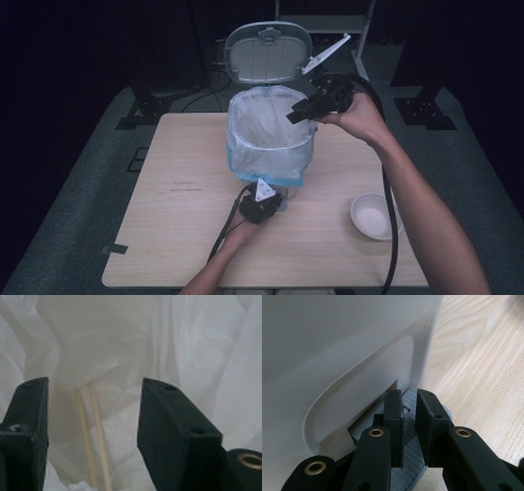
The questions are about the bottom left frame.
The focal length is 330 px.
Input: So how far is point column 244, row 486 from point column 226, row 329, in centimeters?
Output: 19.7 cm
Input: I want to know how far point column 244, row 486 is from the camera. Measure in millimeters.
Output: 67 mm
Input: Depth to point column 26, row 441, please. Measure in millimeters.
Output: 70 mm
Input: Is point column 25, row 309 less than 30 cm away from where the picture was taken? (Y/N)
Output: Y
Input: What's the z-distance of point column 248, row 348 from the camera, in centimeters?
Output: 24.0 cm
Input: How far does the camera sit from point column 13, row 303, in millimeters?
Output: 198 mm
